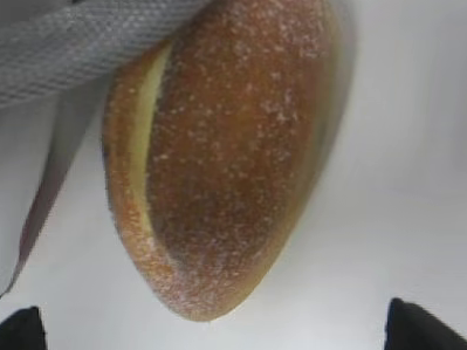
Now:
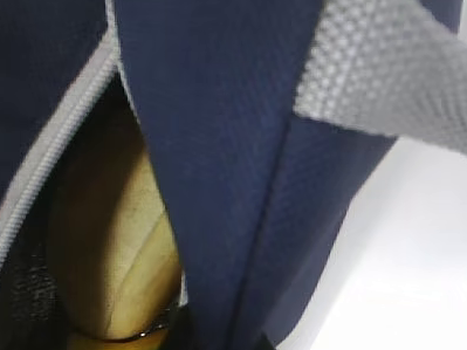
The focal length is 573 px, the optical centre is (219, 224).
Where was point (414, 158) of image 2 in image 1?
out of view
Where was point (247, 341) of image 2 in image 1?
on the gripper
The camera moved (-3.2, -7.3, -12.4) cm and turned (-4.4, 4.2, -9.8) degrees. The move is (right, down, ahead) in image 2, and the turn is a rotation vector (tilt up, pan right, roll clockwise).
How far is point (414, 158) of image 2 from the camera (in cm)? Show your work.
Match in image 1: out of view, so can't triangulate
Depth ≈ 31.1 cm
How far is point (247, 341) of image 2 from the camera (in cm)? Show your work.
Match in image 1: it moves with the camera, so can't triangulate
Depth ≈ 9.7 cm
